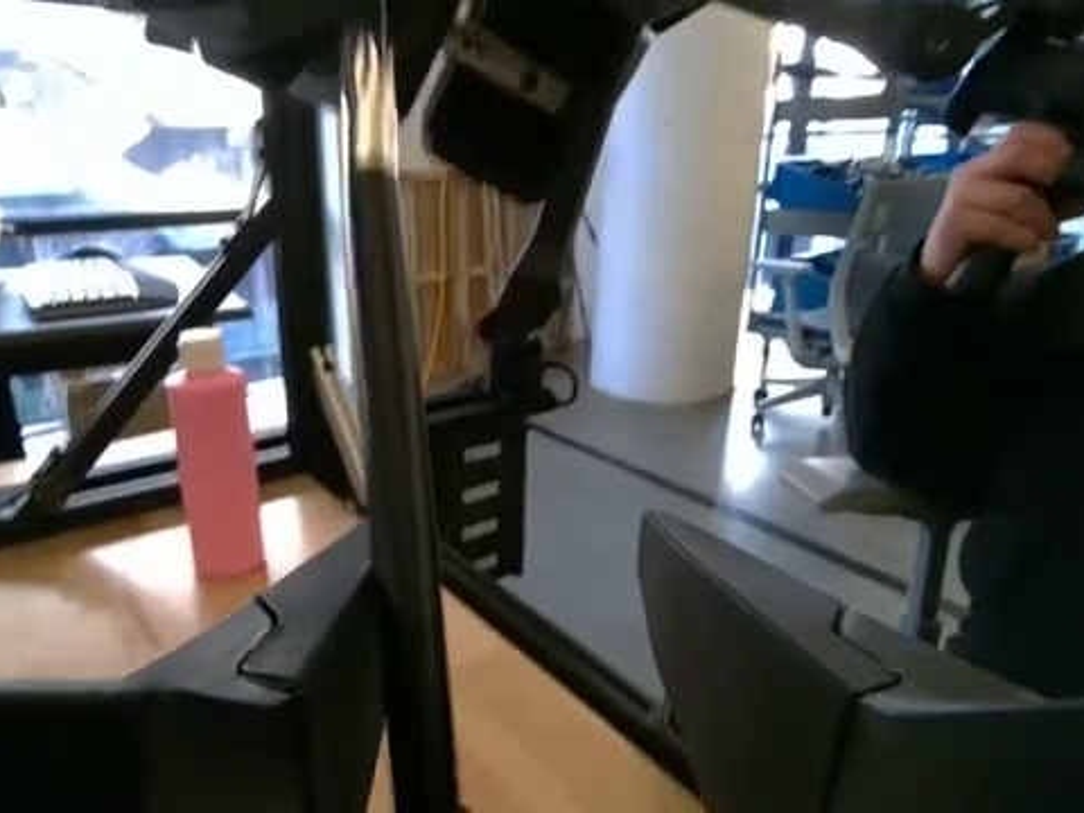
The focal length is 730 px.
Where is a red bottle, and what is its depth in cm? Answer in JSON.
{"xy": [213, 439], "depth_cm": 46.1}
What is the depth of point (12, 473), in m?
0.617
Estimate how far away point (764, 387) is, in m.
3.333
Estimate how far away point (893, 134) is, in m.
3.413
